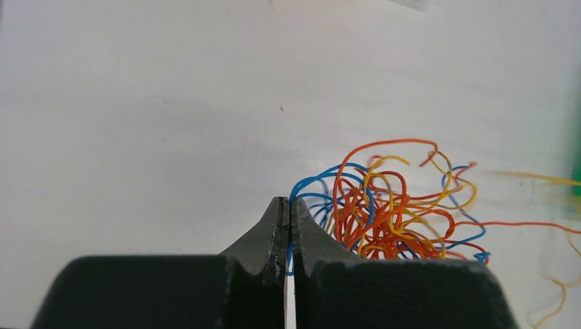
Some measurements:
(1) What's the distance from my viewpoint to the spot at pixel (410,123)? Use centimetres.
Solution: 34.7 cm
(2) Depth of the spot at pixel (471,60) from the viewer? Use centimetres.
Solution: 35.2 cm
(3) What's the range from the camera to the spot at pixel (293,191)? Use centimetres.
Solution: 33.5 cm
